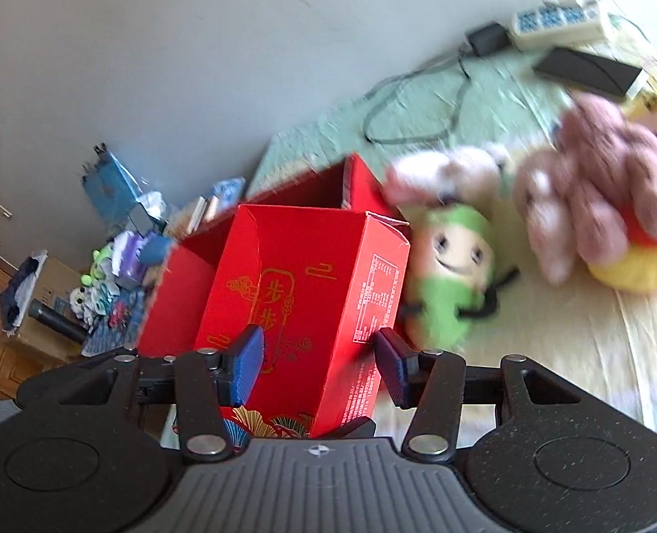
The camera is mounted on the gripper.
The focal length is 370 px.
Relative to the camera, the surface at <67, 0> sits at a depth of 20.2 in.
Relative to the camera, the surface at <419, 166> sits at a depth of 12.5 in.
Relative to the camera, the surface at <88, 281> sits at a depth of 40.3 in.
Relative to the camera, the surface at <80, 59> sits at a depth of 25.3 in.
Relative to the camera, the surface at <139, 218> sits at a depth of 33.8 in.
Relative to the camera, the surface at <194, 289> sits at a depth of 18.8 in.
